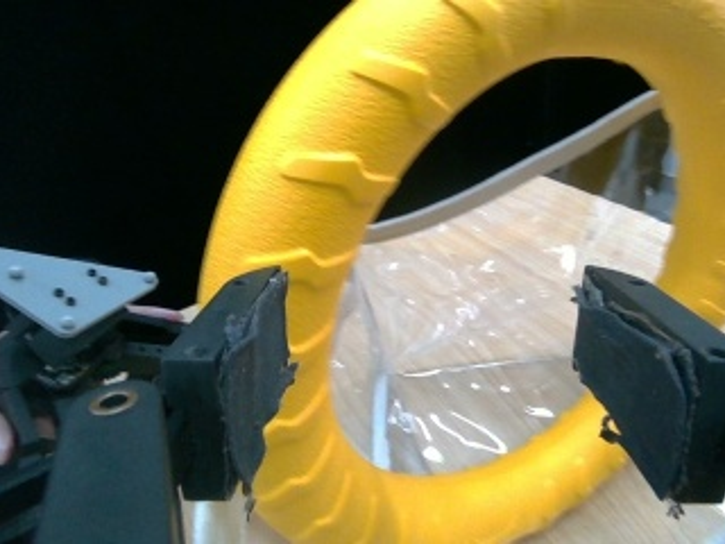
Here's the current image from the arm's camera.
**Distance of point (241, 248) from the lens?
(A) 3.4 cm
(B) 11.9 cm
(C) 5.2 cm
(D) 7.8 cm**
B

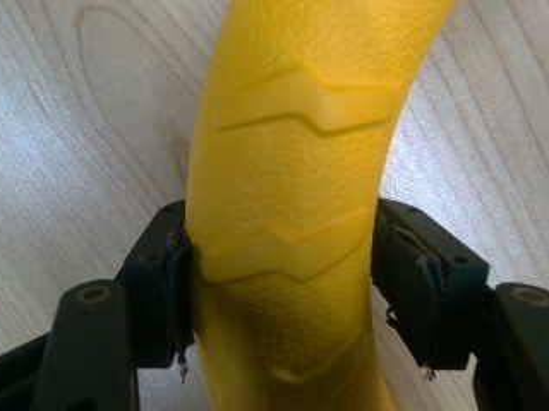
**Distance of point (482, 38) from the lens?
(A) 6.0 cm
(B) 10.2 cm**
B

